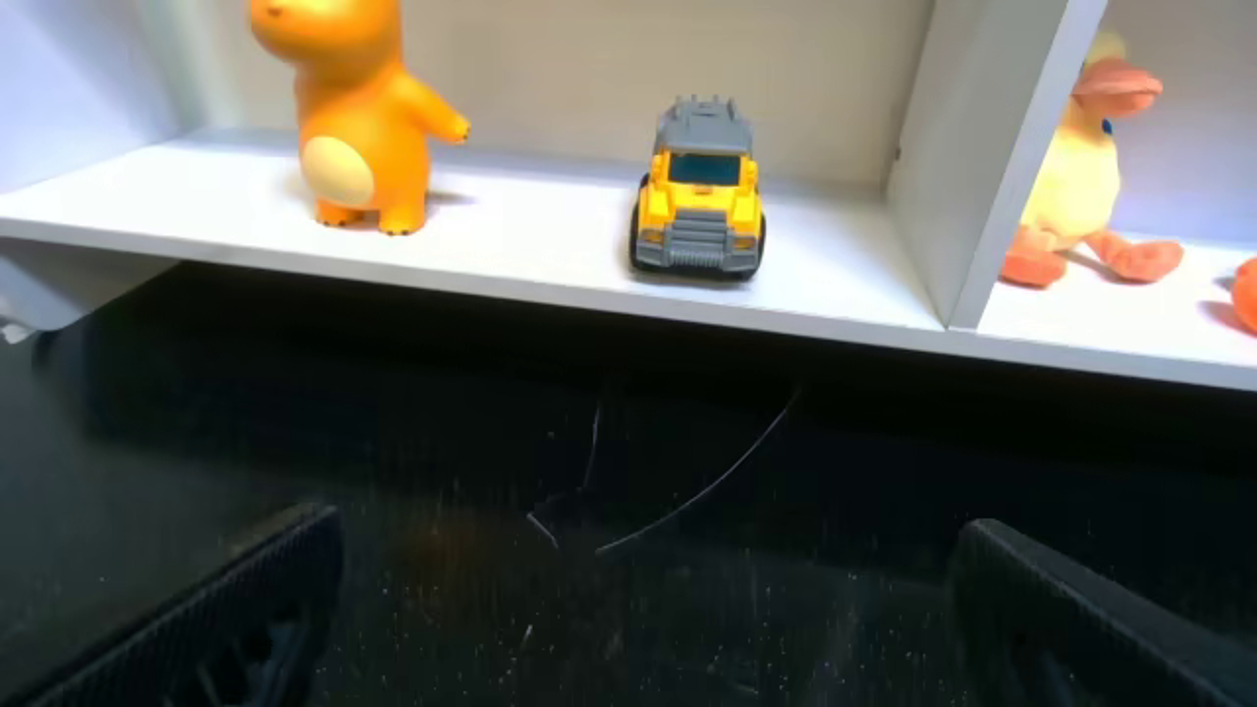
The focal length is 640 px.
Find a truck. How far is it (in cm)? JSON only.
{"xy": [698, 187], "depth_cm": 28.9}
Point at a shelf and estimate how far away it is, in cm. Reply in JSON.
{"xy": [491, 248], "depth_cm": 33.7}
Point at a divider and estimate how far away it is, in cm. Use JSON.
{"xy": [990, 160], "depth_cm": 26.2}
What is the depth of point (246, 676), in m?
0.081
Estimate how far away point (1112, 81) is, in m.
0.298
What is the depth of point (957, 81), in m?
0.318
